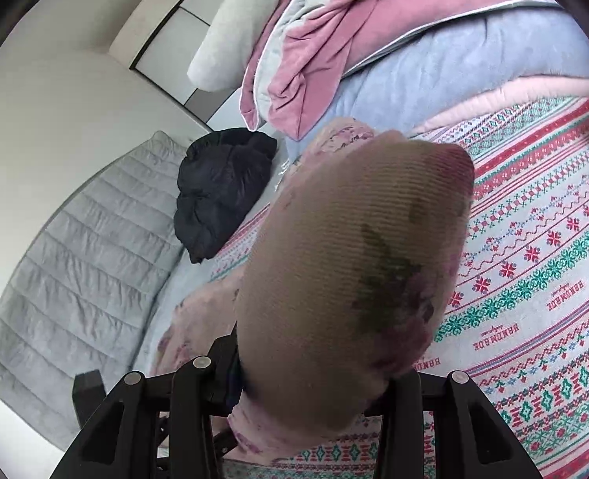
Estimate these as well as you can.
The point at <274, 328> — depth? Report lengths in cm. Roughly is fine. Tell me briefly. The point at <274, 328> appears at a camera distance of 7 cm.
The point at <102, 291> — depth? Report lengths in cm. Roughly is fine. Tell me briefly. The point at <102, 291> appears at a camera distance of 69 cm.
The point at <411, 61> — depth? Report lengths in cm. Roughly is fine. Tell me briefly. The point at <411, 61> appears at a camera distance of 25 cm.
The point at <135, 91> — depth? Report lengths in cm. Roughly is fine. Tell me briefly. The point at <135, 91> appears at a camera distance of 133 cm.
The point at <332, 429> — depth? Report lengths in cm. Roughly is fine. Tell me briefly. The point at <332, 429> appears at a camera distance of 7 cm.
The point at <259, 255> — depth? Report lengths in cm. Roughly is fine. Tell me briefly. The point at <259, 255> appears at a camera distance of 8 cm.
